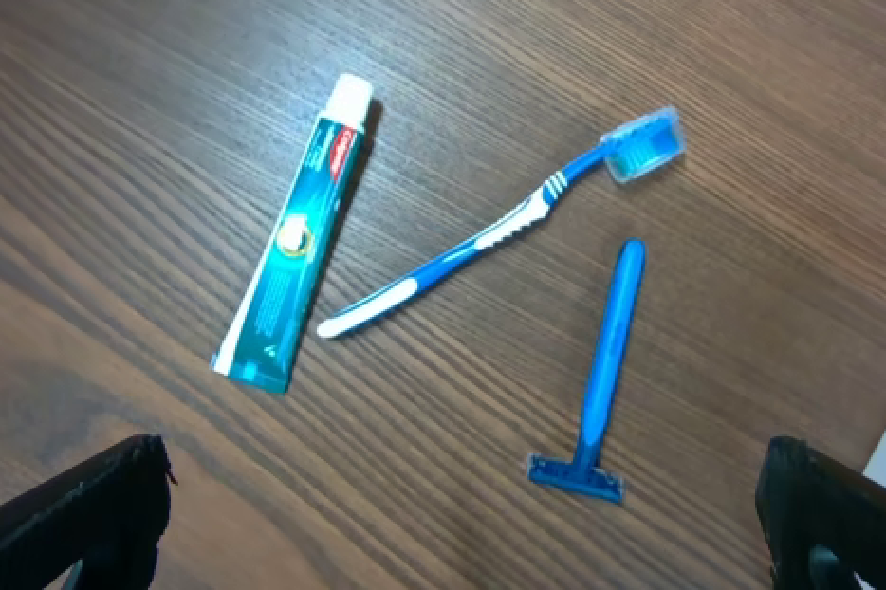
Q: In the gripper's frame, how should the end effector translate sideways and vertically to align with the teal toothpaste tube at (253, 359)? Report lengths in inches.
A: 3.7 to the left; 3.6 down
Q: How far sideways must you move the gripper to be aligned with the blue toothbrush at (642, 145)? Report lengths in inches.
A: 3.1 to the right
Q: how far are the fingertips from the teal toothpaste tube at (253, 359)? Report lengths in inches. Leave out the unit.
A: 7.9
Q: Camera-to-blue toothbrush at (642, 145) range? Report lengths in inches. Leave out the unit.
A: 10.9
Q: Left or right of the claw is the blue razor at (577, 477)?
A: right
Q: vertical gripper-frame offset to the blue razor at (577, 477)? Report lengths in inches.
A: 5.1 down
